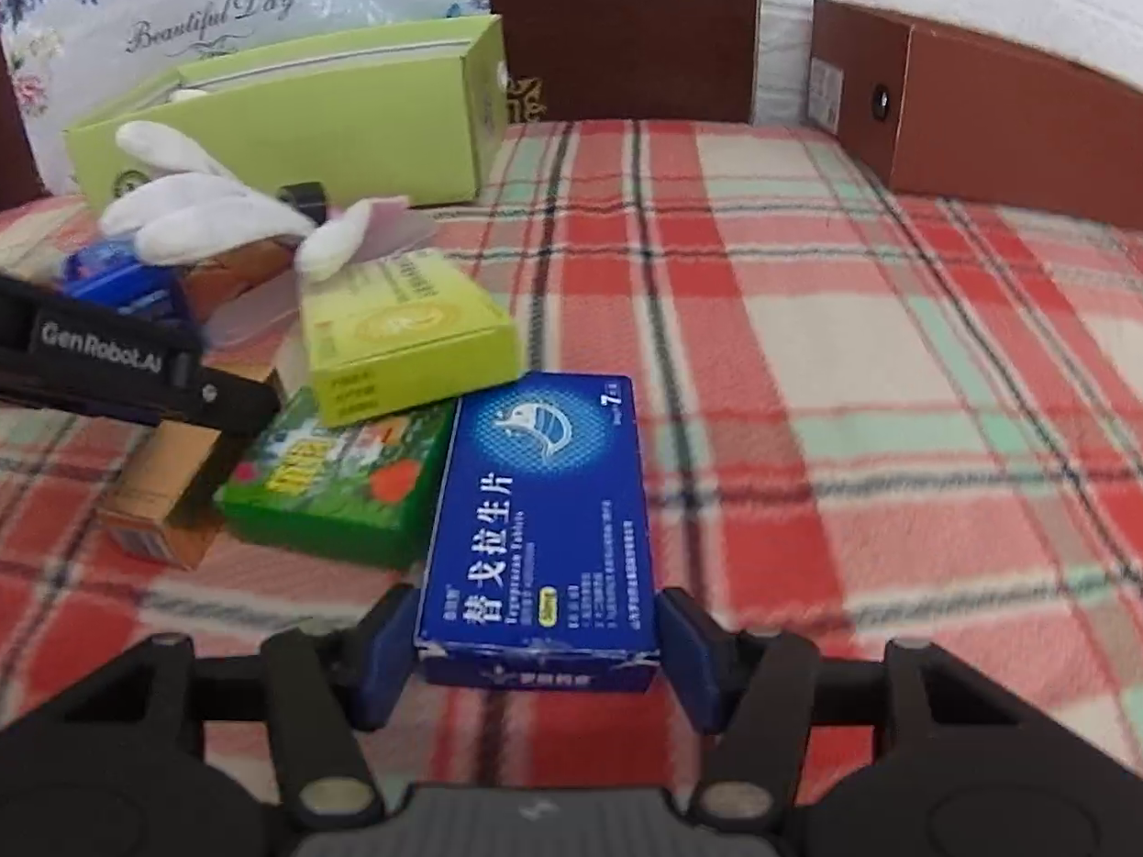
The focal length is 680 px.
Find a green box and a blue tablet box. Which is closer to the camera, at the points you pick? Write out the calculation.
Green box: pixel (403, 107), depth: about 33.5 cm
Blue tablet box: pixel (540, 595), depth: about 13.9 cm
Compare the depths: 13.9 < 33.5
Answer: blue tablet box
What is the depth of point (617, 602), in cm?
13.7
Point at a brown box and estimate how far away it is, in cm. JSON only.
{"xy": [948, 111], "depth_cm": 32.7}
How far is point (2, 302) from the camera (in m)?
0.115
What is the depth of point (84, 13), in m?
0.428
